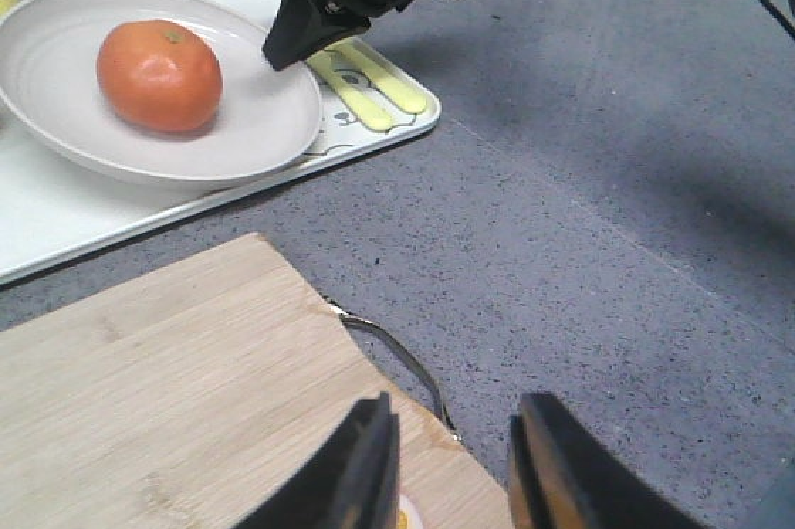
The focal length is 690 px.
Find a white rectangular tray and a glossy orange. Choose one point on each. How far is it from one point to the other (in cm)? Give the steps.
White rectangular tray: at (64, 210), depth ≈ 41.8 cm
Glossy orange: at (159, 71), depth ≈ 43.2 cm
Offset across the image ≈ 10.1 cm
Depth offset = 43.2 - 41.8 = 1.4 cm
Straight-line distance = sqrt(offset across the image^2 + depth offset^2) = sqrt(10.1^2 + 1.4^2) = 10.2 cm
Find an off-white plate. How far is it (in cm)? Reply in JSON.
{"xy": [266, 124], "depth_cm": 49.9}
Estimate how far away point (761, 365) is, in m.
0.415
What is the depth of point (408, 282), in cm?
42.2
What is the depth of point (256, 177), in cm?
44.1
